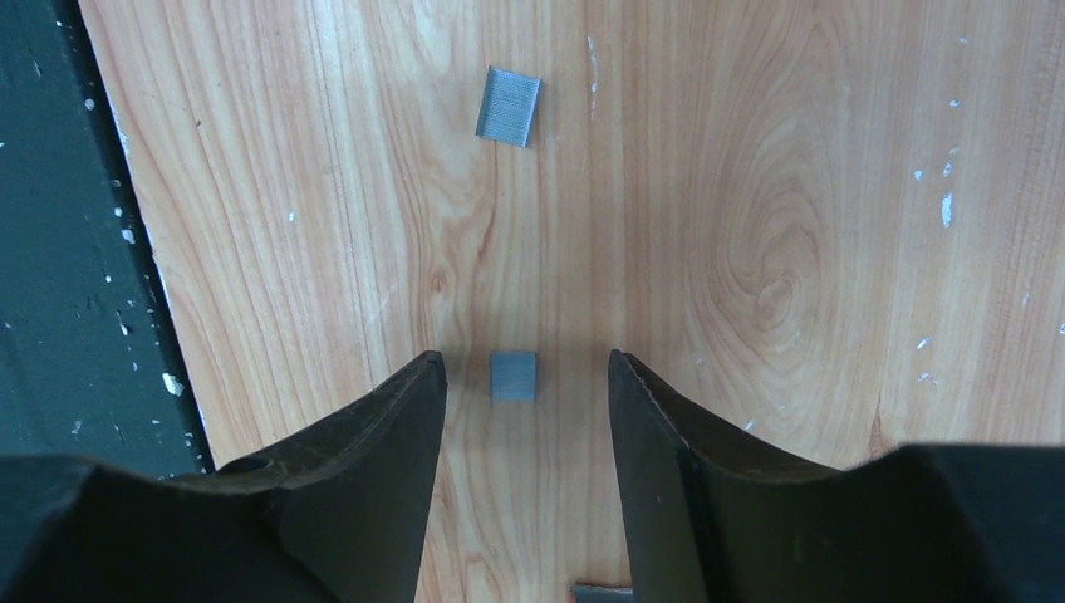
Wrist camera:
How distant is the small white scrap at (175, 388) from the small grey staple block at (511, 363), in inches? 3.8 inches
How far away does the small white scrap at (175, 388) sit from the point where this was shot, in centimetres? 15.1 centimetres
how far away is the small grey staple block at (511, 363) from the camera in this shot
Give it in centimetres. 15.1 centimetres
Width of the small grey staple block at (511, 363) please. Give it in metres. 0.013 metres
